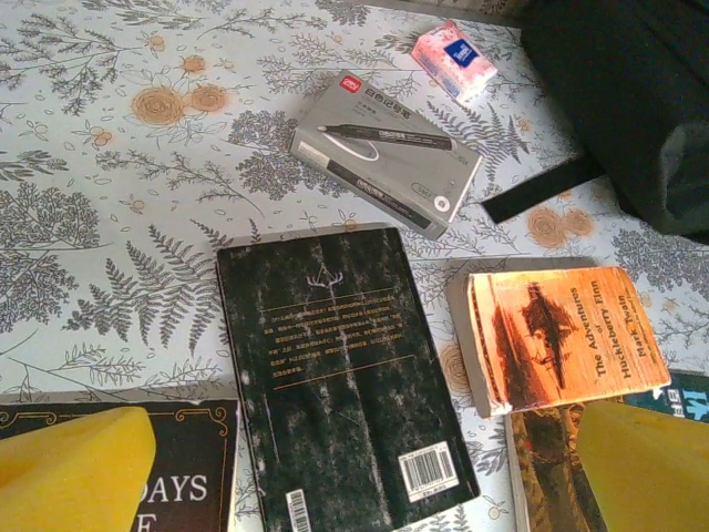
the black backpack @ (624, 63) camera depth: 0.408 metres
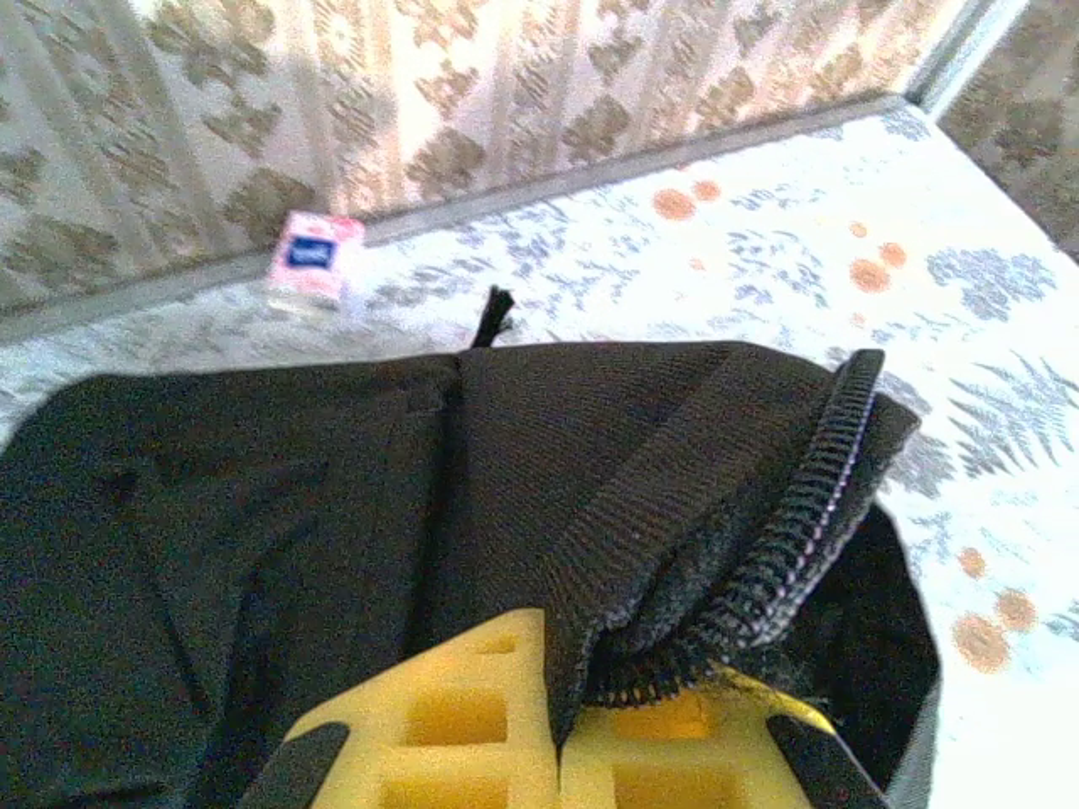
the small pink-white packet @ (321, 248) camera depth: 0.474 metres
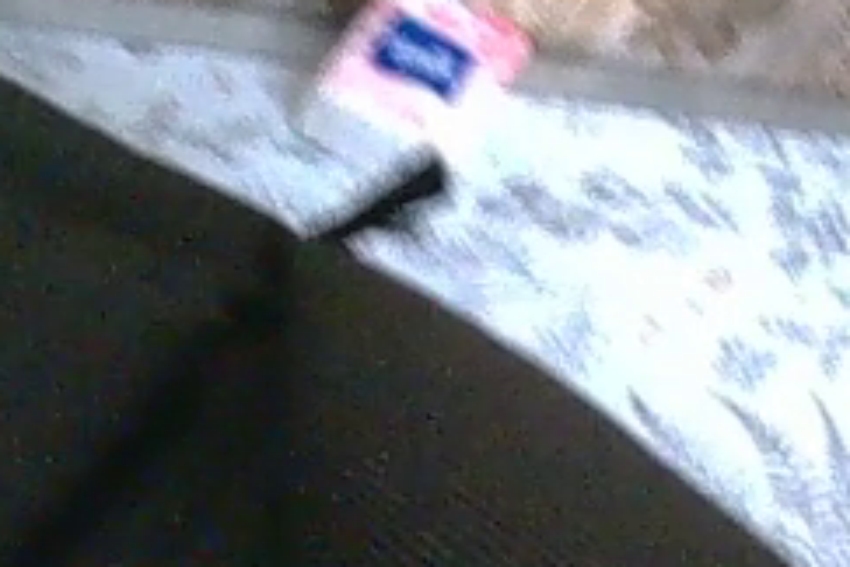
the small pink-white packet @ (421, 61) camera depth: 0.463 metres
